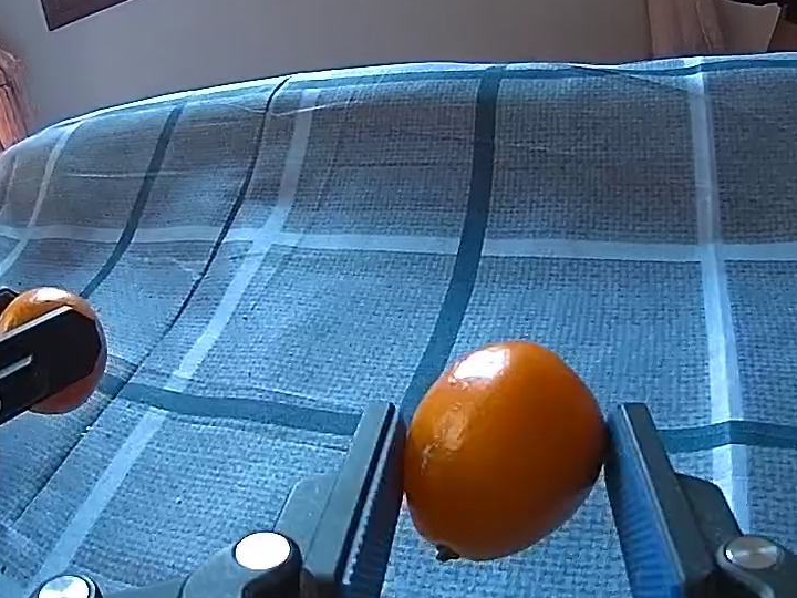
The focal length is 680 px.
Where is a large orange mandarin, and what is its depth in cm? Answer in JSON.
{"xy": [507, 434], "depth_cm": 10.8}
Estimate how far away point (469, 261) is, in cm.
29.6
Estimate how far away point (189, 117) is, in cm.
38.7
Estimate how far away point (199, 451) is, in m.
0.220
